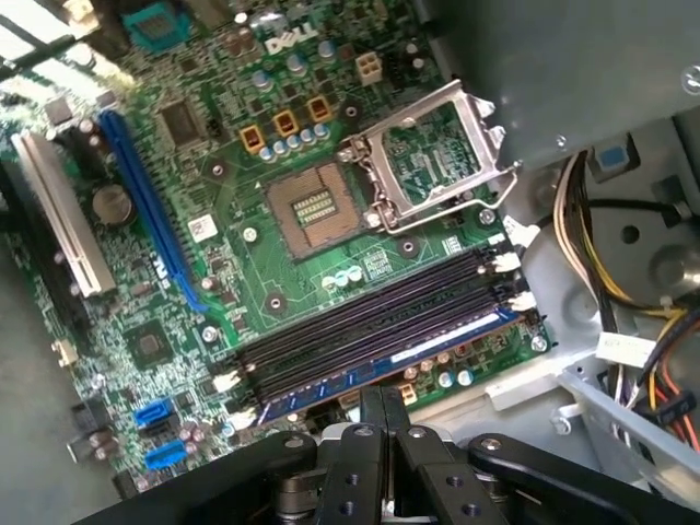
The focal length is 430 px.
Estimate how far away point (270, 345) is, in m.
0.222
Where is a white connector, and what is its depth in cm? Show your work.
Position in the image: (368, 62)
Edge pixels: (365, 53), (374, 82)
Span in pixels = √((374 - 365)² + (82 - 53)²) = 30 px
Actual span ≈ 1.4 cm
Depth = focal length · actual span / span in pixels = 430 · 1.4 / 30 = 20.1 cm
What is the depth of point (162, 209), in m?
0.222
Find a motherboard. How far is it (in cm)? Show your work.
Position in the image: (236, 257)
Edge pixels: (24, 274), (501, 134)
Span in pixels = √((501 - 24)² + (274 - 134)²) = 497 px
Actual span ≈ 25.1 cm
Depth = focal length · actual span / span in pixels = 430 · 25.1 / 497 = 21.7 cm
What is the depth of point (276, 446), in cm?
10.5
